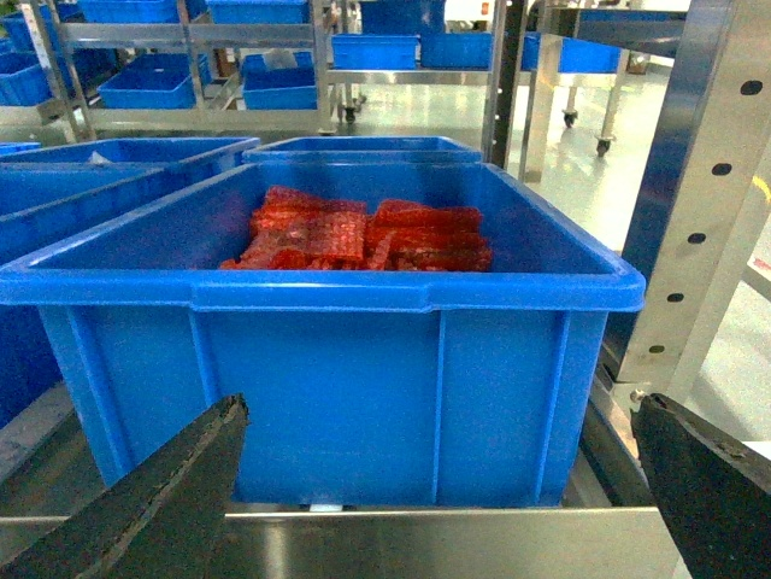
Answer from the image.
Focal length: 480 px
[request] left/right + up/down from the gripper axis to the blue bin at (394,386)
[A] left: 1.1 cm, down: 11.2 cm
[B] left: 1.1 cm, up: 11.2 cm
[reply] [A] left: 1.1 cm, down: 11.2 cm
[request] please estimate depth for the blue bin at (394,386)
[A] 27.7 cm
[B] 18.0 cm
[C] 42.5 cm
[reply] [A] 27.7 cm
